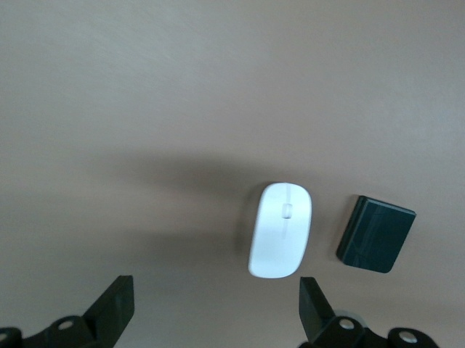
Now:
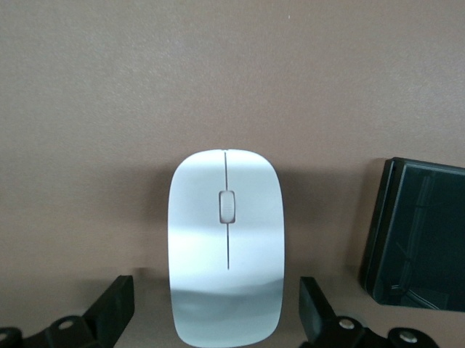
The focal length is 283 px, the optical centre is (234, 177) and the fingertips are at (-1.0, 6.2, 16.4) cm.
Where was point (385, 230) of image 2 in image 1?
[351, 234]
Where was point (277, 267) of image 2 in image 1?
[303, 242]
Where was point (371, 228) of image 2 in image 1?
[345, 230]
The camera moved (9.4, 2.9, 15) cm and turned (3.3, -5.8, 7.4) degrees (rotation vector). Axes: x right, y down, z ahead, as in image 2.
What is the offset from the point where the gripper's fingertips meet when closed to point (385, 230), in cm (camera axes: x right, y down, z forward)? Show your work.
In image 1: (351, 234)
Lens distortion: small, but the point shifts too little to triangulate reliably
Depth by eye ~ 15.7 cm
Right of the camera = (x - centre x) * depth / focal length = (385 - 234) * 15.7 / 283 = 8.4 cm
Down from the camera = (y - centre y) * depth / focal length = (230 - 177) * 15.7 / 283 = 2.9 cm
Offset = (right, down, depth) - fingertips = (8.4, 2.9, 15.7) - (-1.0, 6.2, 16.4) = (9.4, -3.3, -0.7) cm
Between the fingers? no
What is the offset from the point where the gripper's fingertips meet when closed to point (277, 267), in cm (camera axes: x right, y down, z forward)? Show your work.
In image 1: (303, 242)
Lens distortion: small
With the camera's turn undone = (303, 242) rotated by (-3.3, 5.8, -7.4) degrees = (345, 250)
Parallax in x = 345 - 277 = 68 px
Pixels from centre = 345 - 234 = 111 px
Depth = (focal length * move right - pixels from centre * move ahead) / parallax = (283 * 9.4 - 111 * 15) / 68 = (2660.2 - 1665) / 68 = 995.2 / 68 = 14.6 cm
Right of the camera = (x - centre x) * depth / focal length = (277 - 234) * 14.6 / 283 = 2.2 cm
Down from the camera = (y - centre y) * depth / focal length = (267 - 177) * 14.6 / 283 = 4.6 cm
Offset = (right, down, depth) - fingertips = (2.2, 4.6, 14.6) - (-1.0, 6.2, 16.4) = (3.2, -1.6, -1.8) cm
Between the fingers? maybe
